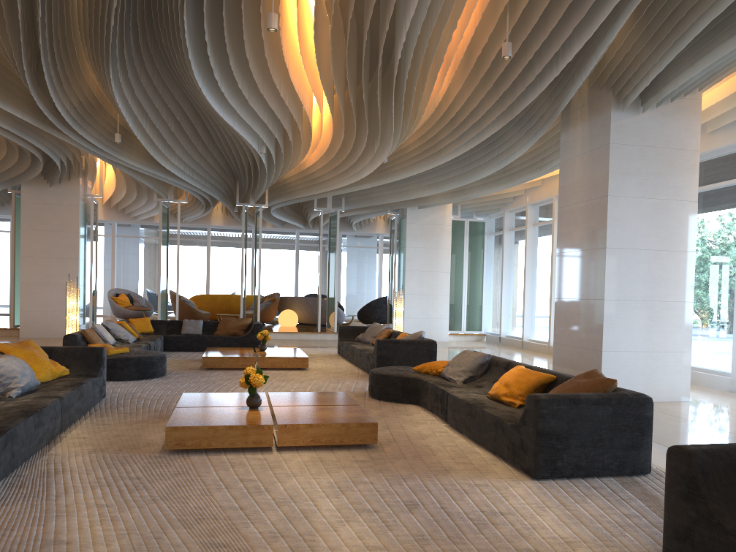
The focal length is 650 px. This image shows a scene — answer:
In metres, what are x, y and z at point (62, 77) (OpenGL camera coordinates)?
(-3.62, 2.35, -7.98)

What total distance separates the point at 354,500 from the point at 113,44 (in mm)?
6188

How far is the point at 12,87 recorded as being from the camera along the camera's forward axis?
866 cm

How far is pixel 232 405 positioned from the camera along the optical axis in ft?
18.7

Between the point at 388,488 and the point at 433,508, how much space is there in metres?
0.45

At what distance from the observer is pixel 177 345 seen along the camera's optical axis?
41.4ft

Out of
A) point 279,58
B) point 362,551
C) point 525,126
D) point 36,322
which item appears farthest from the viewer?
point 36,322

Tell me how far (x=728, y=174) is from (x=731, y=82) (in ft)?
5.39

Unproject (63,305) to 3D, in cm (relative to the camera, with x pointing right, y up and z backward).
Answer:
(-715, -72, -1549)

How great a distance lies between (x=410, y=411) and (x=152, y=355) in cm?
395

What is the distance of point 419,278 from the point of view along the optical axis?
17.2m

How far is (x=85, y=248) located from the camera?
16289 mm

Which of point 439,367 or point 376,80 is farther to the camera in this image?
point 376,80

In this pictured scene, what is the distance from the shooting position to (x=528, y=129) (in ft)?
31.5

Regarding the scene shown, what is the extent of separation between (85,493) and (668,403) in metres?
6.60

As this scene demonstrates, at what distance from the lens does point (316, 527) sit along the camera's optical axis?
334cm

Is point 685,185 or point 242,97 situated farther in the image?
point 242,97

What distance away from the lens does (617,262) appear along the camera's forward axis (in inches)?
305

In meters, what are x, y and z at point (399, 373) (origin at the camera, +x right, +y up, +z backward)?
(0.36, -1.13, -7.46)

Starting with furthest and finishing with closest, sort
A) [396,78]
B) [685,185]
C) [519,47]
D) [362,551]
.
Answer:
1. [396,78]
2. [685,185]
3. [519,47]
4. [362,551]

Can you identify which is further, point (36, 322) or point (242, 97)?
point (36, 322)

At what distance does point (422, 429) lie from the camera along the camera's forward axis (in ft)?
19.2

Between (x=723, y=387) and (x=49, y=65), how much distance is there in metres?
9.66
